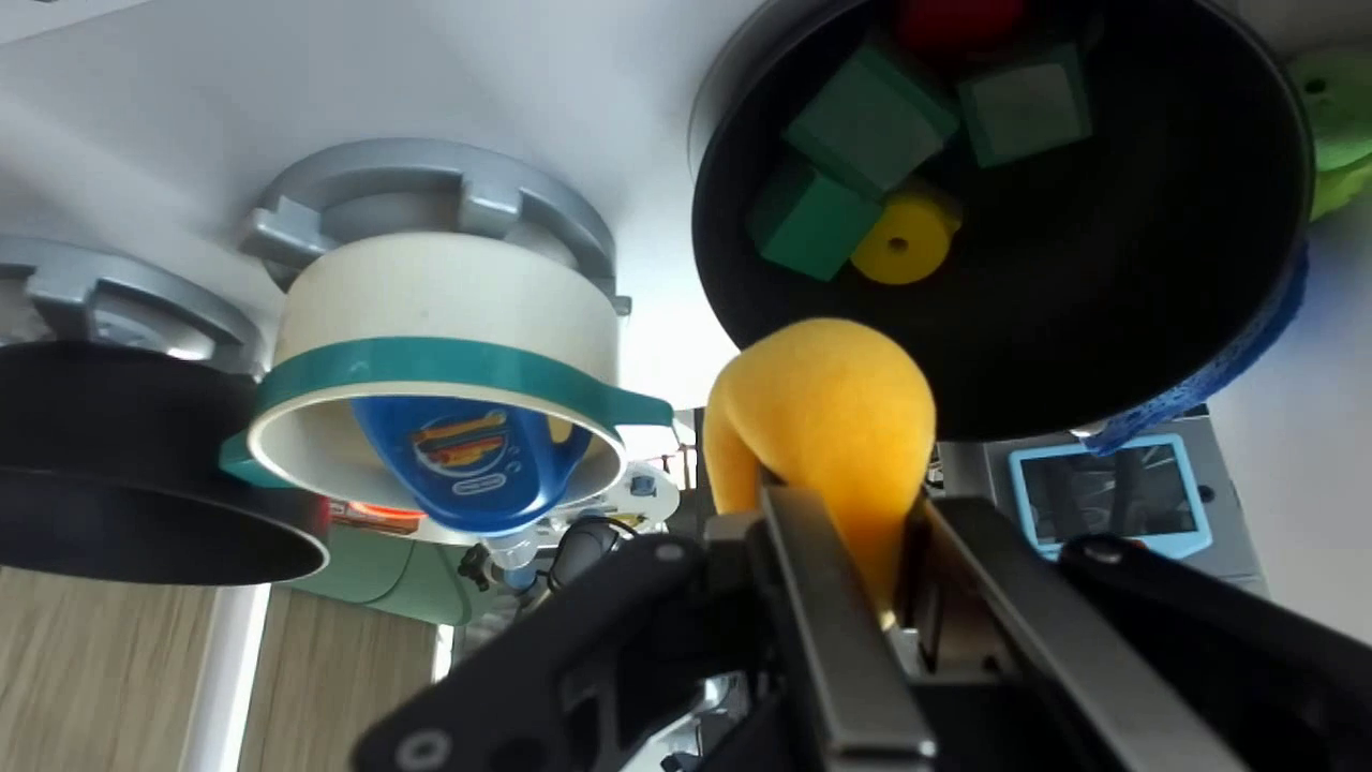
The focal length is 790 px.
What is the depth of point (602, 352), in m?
0.262
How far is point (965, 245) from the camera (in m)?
0.289
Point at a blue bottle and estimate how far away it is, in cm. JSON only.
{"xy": [483, 468], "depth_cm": 26.2}
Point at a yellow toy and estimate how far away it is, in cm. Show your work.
Location: (821, 398)
Edges: (704, 429), (920, 484)
Span in pixels = √((920 − 704)² + (484 − 429)²) = 223 px
Actual span ≈ 4.0 cm
Depth = focal length × actual span / span in pixels = 790 × 4.0 / 223 = 14.2 cm
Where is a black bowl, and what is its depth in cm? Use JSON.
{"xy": [1127, 245], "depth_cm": 26.4}
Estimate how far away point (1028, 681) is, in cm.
9.4
